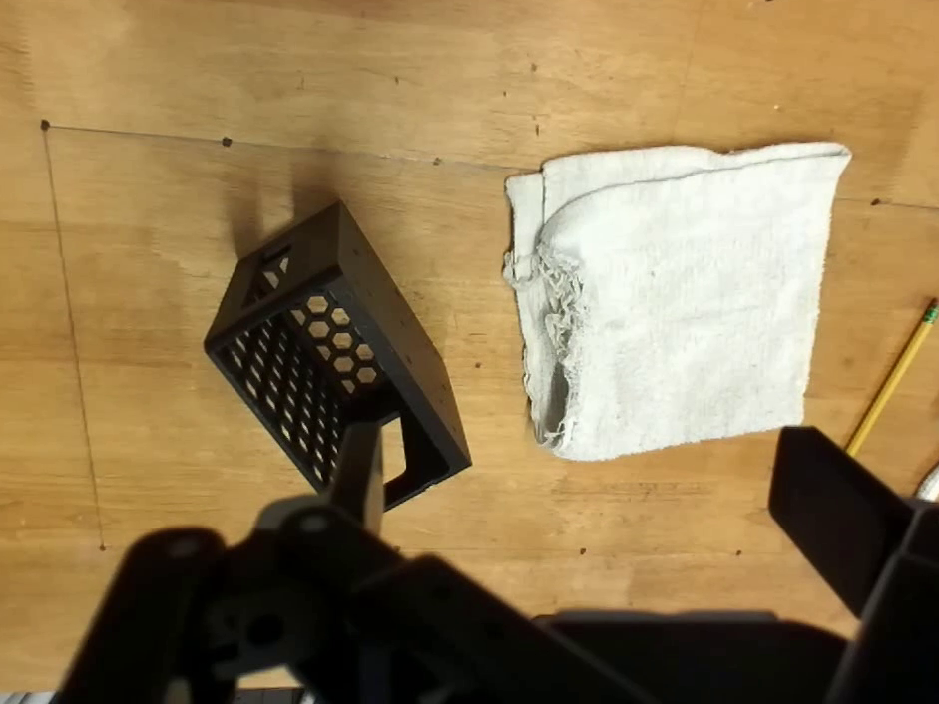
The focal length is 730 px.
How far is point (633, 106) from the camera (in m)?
0.459
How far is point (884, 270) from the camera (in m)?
0.530
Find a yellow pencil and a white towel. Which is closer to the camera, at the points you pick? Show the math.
Yellow pencil: at (933, 308), depth ~ 54.3 cm
White towel: at (667, 253), depth ~ 49.2 cm
Compare the depths: 49.2 < 54.3
Closer: white towel
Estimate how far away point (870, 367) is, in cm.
56.3
